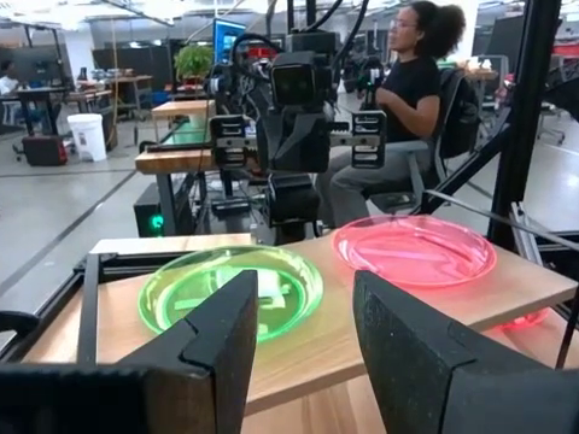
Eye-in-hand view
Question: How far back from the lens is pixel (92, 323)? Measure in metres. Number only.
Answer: 0.312

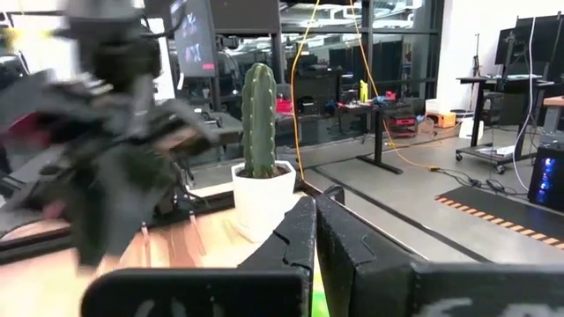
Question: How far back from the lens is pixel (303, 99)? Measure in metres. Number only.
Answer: 2.559

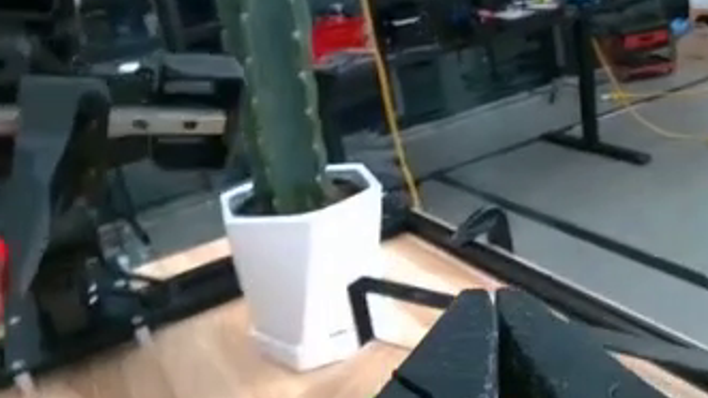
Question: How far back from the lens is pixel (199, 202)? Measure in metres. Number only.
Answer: 3.784

